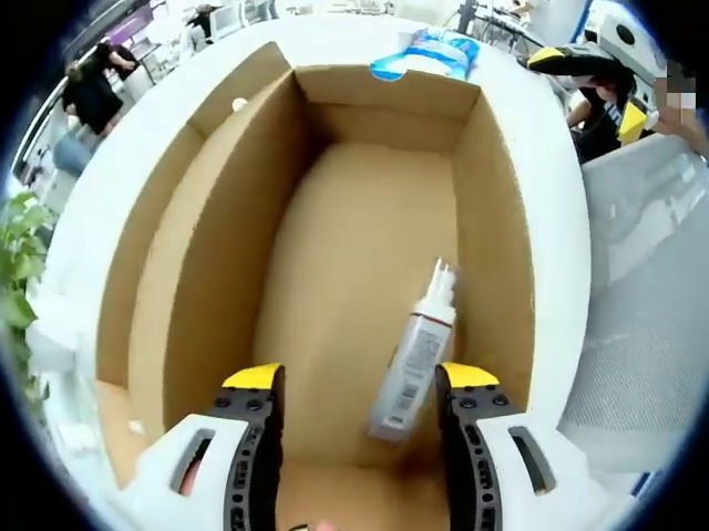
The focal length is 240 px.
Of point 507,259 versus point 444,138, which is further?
point 444,138

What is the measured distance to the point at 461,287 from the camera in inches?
6.41

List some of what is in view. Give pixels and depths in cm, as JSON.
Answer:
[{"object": "open shoe box", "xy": [366, 277], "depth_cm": 17.1}]

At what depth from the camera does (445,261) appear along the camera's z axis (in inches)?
6.86

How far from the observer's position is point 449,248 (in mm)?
178

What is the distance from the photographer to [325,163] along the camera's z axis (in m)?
0.205

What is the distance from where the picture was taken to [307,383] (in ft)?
0.483

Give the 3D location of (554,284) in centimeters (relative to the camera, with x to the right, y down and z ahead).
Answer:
(18.9, 2.1, 17.3)

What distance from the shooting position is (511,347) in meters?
0.089

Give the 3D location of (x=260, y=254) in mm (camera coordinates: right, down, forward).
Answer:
(-76, -6, 162)

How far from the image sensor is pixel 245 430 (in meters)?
0.052

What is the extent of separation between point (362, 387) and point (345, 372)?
0.017 metres

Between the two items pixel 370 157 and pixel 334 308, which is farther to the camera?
pixel 370 157

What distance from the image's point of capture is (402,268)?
0.568 feet

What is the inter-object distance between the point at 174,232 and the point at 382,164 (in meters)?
0.180

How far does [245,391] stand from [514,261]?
13.5 cm

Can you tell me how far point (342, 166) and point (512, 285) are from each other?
172 mm
